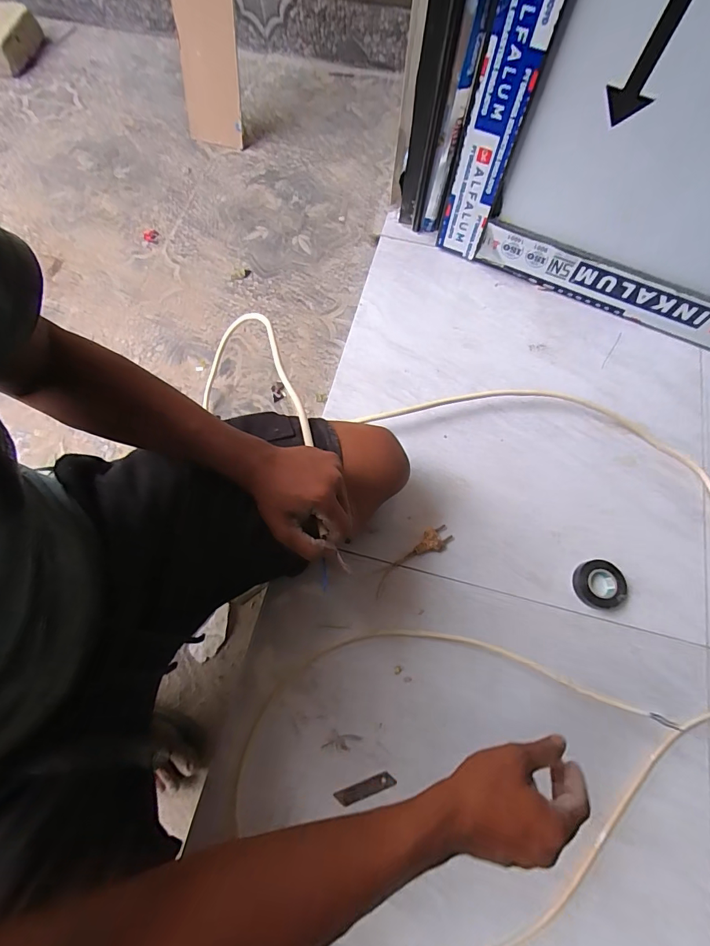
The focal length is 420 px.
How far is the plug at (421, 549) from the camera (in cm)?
59.5
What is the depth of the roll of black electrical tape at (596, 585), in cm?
58.1
